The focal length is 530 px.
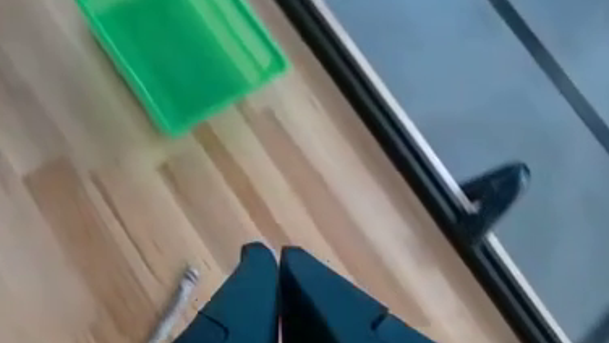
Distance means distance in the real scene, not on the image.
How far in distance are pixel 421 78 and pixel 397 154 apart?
1242mm

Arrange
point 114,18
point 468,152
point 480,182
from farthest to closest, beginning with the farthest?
point 468,152 → point 480,182 → point 114,18

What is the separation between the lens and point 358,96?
18.94 inches

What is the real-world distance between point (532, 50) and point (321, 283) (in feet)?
6.498

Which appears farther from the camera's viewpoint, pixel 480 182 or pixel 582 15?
pixel 582 15

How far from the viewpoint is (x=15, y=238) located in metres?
0.352

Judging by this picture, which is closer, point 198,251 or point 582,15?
point 198,251

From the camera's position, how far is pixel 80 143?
15.32 inches

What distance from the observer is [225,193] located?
422 mm

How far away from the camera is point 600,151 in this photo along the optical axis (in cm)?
184.4

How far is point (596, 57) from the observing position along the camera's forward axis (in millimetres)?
1977

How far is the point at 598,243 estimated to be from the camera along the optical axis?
172.3 cm

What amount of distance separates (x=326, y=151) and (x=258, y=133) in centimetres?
6.3

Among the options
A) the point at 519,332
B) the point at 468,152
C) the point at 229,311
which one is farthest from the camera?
the point at 468,152

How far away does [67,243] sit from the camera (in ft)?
1.197

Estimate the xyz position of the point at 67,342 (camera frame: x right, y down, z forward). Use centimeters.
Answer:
(-16.5, 12.0, 34.6)

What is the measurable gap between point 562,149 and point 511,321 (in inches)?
57.75

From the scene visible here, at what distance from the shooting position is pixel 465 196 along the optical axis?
502mm

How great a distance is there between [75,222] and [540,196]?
62.33 inches

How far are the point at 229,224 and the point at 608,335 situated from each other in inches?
62.54

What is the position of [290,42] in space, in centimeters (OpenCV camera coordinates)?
(-1.4, -11.8, 48.6)

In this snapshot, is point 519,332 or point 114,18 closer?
point 114,18

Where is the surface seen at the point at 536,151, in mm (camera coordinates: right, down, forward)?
(713, -62, 1745)
